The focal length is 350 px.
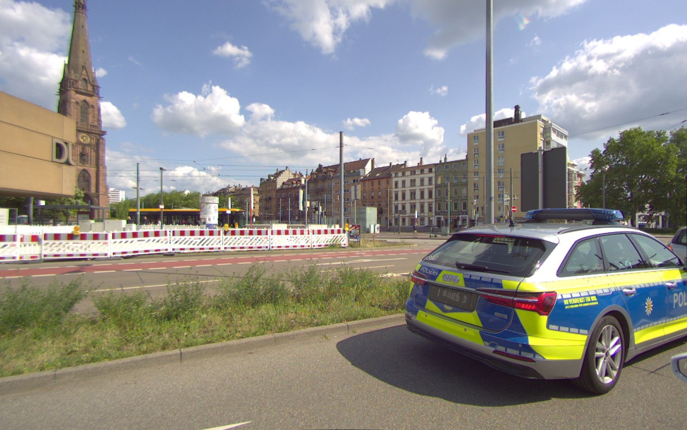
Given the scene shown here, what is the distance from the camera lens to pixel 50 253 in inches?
522

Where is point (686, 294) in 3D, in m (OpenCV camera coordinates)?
(3.94, 0.86, 4.08)

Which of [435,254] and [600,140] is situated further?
[600,140]

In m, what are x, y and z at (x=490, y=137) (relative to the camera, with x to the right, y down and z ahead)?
(3.32, -1.78, 8.11)

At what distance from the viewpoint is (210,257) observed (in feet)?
45.1

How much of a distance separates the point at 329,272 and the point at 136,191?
115ft

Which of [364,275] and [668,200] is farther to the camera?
[668,200]

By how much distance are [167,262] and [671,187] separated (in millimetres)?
87893

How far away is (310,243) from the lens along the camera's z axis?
59.4 ft

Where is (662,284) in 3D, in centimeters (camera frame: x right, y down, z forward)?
(356, 72, 397)

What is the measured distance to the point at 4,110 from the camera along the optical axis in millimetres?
17916

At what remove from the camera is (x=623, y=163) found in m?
68.6

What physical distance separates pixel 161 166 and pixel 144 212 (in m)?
18.8

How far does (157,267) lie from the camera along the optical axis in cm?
1085

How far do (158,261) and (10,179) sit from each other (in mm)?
12863

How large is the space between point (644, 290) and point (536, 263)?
155 centimetres

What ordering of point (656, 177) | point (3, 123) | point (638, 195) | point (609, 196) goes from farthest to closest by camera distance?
point (609, 196)
point (638, 195)
point (656, 177)
point (3, 123)

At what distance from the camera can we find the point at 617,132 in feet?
239

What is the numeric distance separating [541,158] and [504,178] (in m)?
75.6

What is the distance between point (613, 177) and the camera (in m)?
69.1

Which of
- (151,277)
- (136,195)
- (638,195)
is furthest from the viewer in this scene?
(638,195)

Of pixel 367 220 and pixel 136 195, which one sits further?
pixel 367 220

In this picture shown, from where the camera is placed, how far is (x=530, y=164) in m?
9.69
